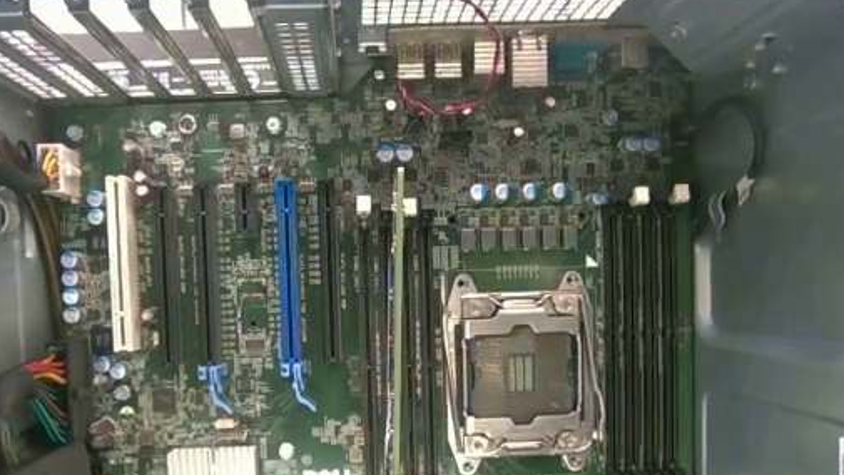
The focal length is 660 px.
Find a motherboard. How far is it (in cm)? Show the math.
Location: (346, 298)
Edge pixels: (88, 336), (690, 324)
Span in pixels = sqrt((690 - 88)**2 + (336 - 324)**2) = 602 px
Real span ~ 30.8 cm
Distance = focal length * real span / span in pixels = 660 * 30.8 / 602 = 33.8 cm
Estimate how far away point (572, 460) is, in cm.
34.1
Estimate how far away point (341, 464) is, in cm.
34.0
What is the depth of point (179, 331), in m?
0.334
